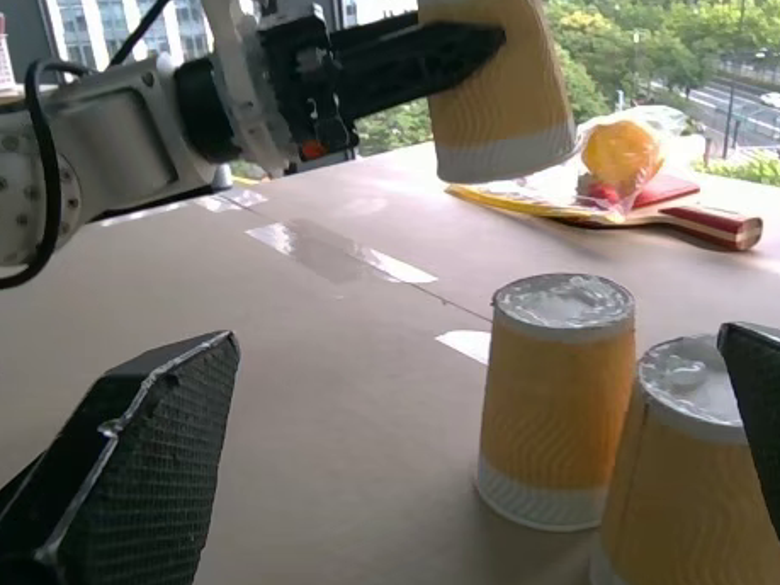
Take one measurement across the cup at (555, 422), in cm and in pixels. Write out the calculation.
True span ~ 10.4 cm
Edge pixels: (545, 529), (569, 274)
Apparent span = sqrt((569 - 545)**2 + (529 - 274)**2) = 256 px
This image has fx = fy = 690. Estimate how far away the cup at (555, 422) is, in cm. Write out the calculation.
Distance = focal length * true span / apparent span = 690 * 10.4 / 256 = 28.0 cm
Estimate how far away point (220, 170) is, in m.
0.314
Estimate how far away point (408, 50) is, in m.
0.266
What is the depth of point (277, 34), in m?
0.270
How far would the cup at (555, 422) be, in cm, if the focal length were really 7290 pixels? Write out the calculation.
Distance = focal length * true span / apparent span = 7290 * 10.4 / 256 = 296.2 cm
